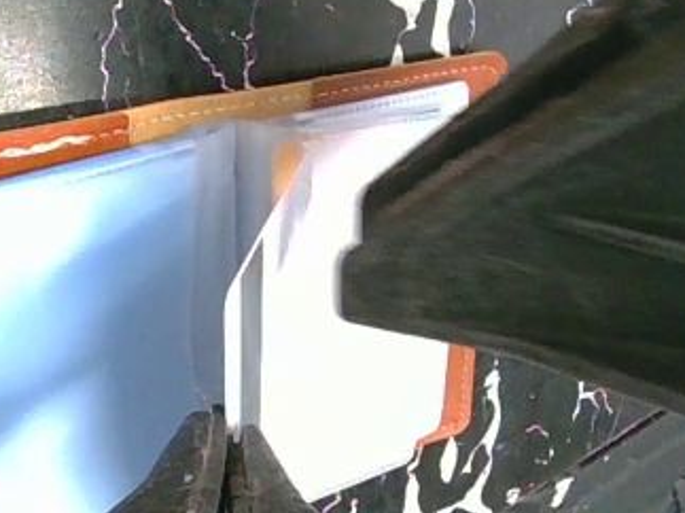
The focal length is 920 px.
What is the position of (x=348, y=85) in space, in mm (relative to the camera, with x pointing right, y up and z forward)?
(1, 36, 201)

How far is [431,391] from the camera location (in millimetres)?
251

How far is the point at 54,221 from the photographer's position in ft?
0.508

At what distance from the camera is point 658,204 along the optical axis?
0.399ft

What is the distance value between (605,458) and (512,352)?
21.8 cm

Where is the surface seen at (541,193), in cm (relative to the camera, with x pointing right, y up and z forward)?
(2.6, 0.8, 12.5)

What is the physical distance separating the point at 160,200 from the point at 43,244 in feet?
0.083

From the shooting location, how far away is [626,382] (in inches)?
5.23

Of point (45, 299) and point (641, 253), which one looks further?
point (45, 299)

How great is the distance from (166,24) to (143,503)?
101 mm

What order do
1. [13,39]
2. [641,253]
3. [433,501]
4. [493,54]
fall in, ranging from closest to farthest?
1. [641,253]
2. [13,39]
3. [493,54]
4. [433,501]

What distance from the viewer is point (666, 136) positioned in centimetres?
11.7

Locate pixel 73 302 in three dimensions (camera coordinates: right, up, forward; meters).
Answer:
(-0.049, -0.008, 0.162)

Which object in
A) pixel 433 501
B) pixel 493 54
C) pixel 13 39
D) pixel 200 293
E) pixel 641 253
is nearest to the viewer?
pixel 641 253

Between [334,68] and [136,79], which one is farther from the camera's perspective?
[334,68]

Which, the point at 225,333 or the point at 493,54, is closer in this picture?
the point at 225,333

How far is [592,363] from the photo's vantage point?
134 millimetres

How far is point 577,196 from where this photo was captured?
4.89 inches

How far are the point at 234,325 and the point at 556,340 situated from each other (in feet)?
0.253

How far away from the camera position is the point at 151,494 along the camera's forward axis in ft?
0.334

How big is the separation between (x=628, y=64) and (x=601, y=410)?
223 millimetres

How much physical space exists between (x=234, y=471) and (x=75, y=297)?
6.3 centimetres

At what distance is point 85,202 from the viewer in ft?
0.522
